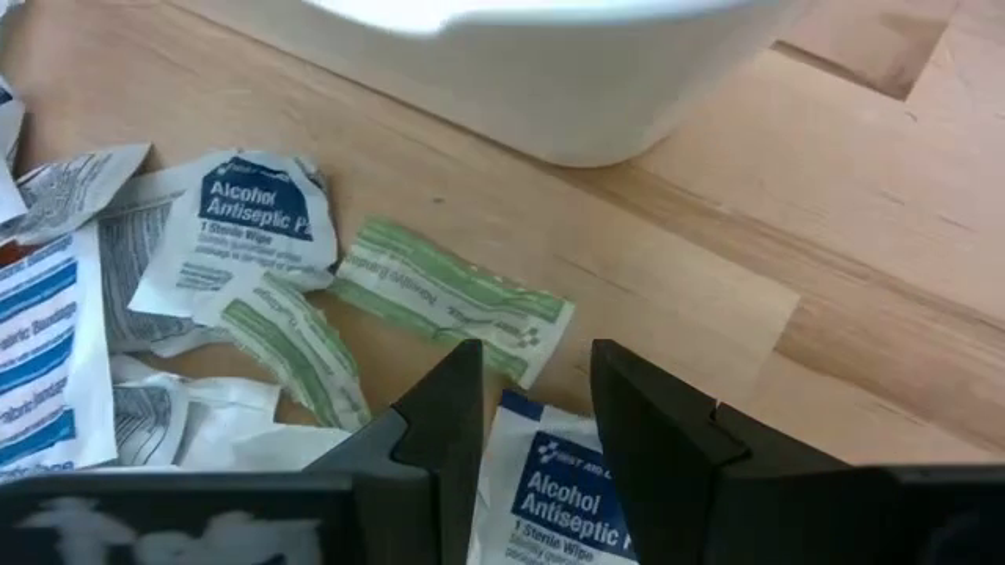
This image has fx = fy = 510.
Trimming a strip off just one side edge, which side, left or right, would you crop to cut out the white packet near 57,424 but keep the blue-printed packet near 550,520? Left
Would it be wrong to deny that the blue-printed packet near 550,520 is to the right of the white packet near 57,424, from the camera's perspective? Yes
